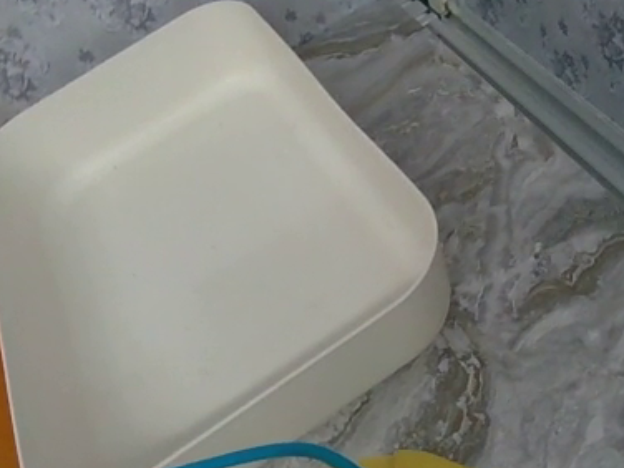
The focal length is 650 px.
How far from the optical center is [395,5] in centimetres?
59.4

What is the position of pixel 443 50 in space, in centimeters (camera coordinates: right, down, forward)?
(11.1, -15.4, 53.6)

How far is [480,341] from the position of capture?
1.224 ft

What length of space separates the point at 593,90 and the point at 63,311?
16.97 inches

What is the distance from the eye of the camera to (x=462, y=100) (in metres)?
0.494

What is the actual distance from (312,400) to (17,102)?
0.396 m

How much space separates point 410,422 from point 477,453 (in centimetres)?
4.2

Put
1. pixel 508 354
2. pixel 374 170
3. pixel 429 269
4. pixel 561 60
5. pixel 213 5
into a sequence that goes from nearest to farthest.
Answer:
pixel 429 269 < pixel 508 354 < pixel 374 170 < pixel 561 60 < pixel 213 5

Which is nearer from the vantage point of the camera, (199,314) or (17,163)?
(199,314)

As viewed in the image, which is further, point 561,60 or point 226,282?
point 561,60

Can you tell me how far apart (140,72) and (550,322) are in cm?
39.6

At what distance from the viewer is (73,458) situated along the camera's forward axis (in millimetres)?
381

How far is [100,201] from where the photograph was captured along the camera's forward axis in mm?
574

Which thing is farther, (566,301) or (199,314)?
(199,314)

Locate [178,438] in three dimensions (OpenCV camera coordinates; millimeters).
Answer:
(-81, 126, 409)

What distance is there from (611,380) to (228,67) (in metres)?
0.416

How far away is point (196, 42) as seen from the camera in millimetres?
571

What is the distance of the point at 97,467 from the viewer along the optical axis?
15.43 inches

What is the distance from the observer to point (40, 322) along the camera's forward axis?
459 millimetres

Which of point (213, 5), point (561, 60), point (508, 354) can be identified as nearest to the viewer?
point (508, 354)

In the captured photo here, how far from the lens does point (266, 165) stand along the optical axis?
528 millimetres

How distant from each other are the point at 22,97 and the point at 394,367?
40.6cm

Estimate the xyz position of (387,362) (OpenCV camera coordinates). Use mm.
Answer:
(43, 72, 360)
